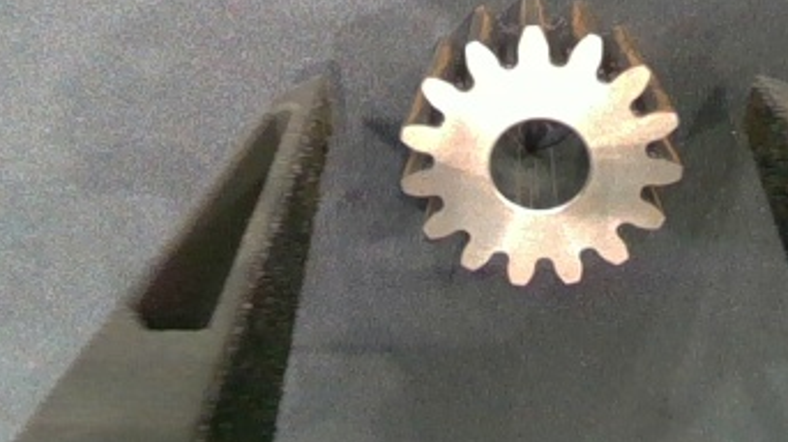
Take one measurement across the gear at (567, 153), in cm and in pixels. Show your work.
Actual size ≈ 3.7 cm
Endpoints: (421, 92), (650, 189)
Size in pixels = √((650 - 421)² + (189 - 92)²) = 249 px
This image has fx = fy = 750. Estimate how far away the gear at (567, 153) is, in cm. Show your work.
Depth = focal length × actual size / size in pixels = 750 × 3.7 / 249 = 11.1 cm
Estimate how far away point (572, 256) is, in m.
0.116
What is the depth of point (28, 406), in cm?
16.8
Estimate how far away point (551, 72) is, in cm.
10.7
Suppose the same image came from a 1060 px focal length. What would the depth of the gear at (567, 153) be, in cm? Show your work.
Depth = focal length × actual size / size in pixels = 1060 × 3.7 / 249 = 15.8 cm
